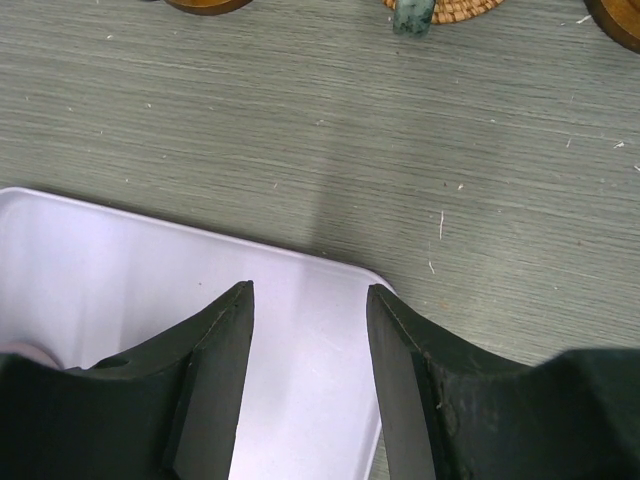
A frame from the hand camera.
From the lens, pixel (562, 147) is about 22.1 cm away.
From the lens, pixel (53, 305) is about 28.7 cm away.
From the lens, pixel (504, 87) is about 22.3 cm away.
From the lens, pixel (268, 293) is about 25.7 cm away.
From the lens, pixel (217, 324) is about 9.9 cm away.
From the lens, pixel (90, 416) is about 4.7 cm away.
